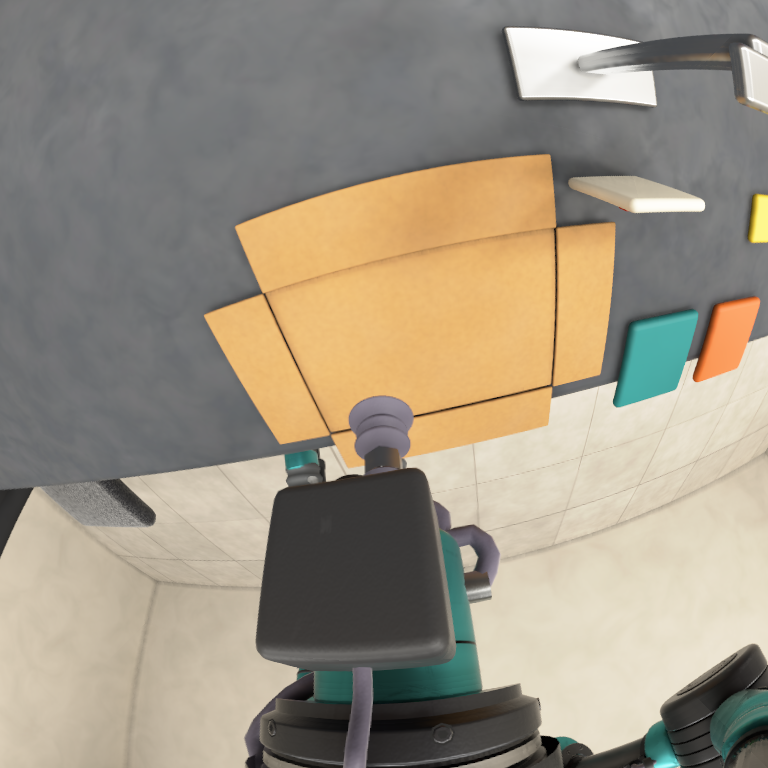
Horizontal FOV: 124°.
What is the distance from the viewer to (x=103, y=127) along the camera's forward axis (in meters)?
0.14

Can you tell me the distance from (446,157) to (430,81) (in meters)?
0.05

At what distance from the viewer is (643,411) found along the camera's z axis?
4.836 ft

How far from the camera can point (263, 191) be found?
18.4cm

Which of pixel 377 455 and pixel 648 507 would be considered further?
pixel 648 507

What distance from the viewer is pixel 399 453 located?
124mm

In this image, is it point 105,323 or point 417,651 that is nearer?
point 417,651

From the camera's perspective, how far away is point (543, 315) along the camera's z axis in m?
0.24

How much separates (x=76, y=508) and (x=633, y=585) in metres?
3.34

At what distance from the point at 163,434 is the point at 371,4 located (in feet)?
1.29

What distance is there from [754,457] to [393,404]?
4283 millimetres

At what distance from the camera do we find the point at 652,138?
0.505 feet

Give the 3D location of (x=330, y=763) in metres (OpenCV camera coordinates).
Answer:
(-0.009, 0.060, 0.032)

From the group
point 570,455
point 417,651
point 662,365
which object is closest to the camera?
point 417,651

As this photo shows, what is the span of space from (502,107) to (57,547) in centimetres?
360.0

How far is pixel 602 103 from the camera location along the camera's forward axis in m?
0.14

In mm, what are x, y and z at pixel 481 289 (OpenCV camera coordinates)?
(66, -64, 229)

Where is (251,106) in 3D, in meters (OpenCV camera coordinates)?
(-0.076, -0.159, 0.149)

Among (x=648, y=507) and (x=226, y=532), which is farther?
(x=648, y=507)

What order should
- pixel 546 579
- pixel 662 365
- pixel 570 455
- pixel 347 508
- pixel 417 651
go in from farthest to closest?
1. pixel 546 579
2. pixel 570 455
3. pixel 662 365
4. pixel 347 508
5. pixel 417 651

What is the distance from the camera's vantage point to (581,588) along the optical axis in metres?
2.05

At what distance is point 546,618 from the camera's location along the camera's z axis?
197.0 cm

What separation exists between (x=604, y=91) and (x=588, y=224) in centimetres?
9.5
